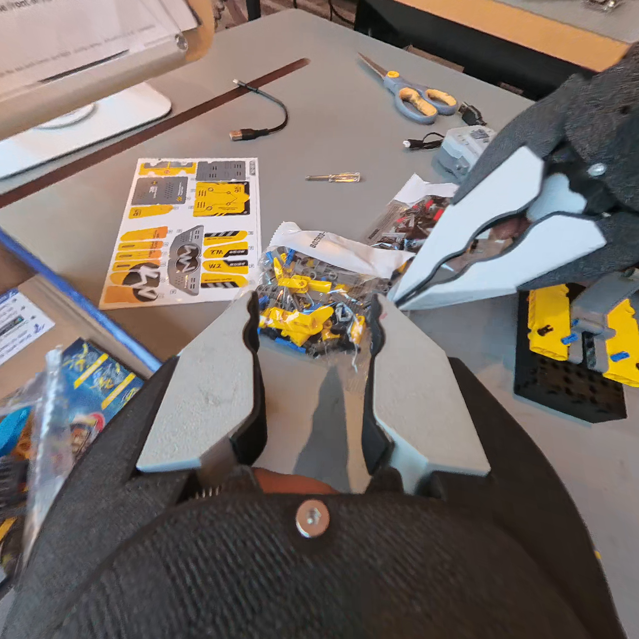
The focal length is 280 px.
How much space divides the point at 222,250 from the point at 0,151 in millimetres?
271

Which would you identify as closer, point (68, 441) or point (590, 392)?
point (68, 441)

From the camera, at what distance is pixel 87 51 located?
0.793 ft

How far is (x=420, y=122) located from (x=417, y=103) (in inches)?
1.22

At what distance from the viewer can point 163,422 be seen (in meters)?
0.070

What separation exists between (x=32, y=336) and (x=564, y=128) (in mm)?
345

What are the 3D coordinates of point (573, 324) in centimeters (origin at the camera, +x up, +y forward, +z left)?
(-0.3, 20.3, -18.0)

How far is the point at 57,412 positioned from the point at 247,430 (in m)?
0.164

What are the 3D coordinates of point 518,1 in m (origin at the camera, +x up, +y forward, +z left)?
(0.443, 0.401, -0.276)

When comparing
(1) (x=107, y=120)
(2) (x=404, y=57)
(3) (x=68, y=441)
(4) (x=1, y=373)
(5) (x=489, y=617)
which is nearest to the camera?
(5) (x=489, y=617)

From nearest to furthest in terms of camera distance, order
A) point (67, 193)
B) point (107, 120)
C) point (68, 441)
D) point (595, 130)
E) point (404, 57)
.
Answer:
point (595, 130) < point (68, 441) < point (67, 193) < point (107, 120) < point (404, 57)

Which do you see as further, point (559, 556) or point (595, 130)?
point (595, 130)

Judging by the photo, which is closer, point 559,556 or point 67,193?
point 559,556

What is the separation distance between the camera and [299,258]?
0.230 m

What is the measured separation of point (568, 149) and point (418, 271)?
8.8cm

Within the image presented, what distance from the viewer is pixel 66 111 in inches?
9.57

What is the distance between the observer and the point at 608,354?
0.648 ft

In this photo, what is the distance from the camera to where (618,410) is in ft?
0.612

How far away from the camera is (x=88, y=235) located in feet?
0.830

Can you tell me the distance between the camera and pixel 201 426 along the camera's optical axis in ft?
0.227

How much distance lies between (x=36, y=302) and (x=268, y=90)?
0.389 metres

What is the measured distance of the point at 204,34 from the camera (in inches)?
12.36

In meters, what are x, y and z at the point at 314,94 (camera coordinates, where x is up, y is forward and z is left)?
(0.320, 0.403, 0.008)
